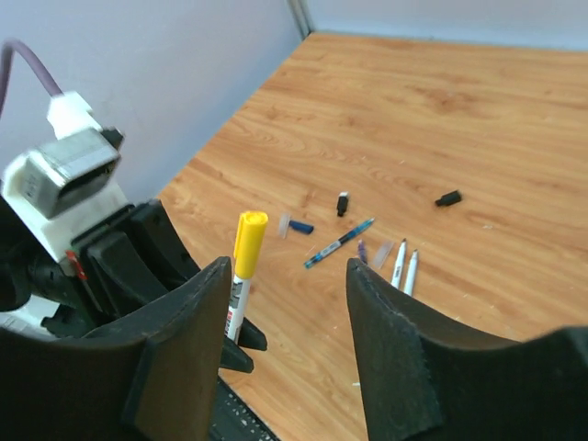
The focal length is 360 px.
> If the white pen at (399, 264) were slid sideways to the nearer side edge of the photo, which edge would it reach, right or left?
right
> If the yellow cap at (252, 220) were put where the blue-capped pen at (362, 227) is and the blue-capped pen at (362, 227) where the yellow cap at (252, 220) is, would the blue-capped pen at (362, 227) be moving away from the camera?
no
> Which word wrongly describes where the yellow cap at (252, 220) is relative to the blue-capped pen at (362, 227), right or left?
right
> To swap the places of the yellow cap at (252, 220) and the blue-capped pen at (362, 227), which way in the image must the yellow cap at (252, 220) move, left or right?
right
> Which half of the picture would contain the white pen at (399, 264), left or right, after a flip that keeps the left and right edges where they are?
right
